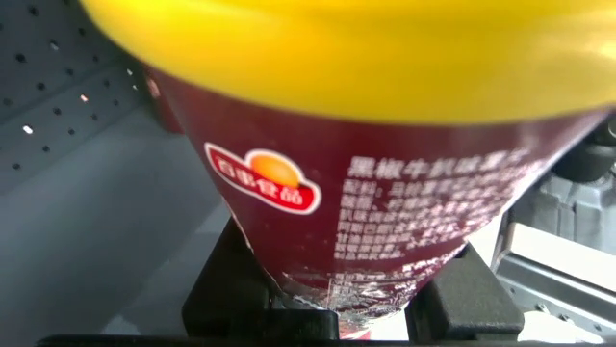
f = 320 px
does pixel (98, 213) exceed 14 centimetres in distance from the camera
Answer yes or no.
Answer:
yes
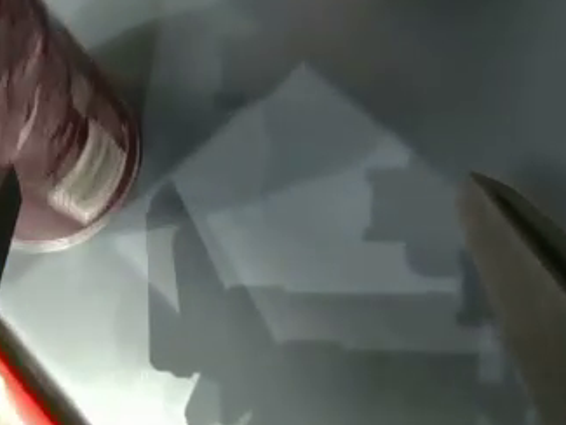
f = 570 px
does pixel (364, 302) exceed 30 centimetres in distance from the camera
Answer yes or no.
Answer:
no
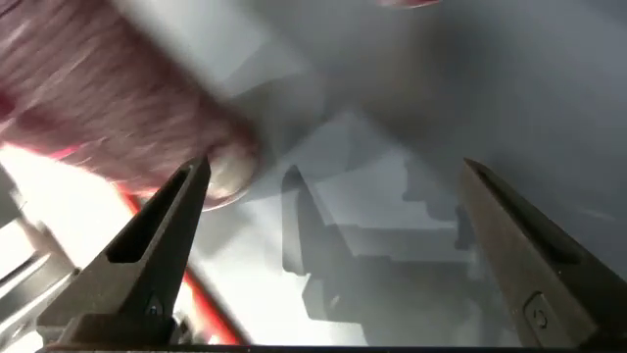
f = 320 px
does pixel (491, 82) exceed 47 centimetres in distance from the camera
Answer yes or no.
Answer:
no
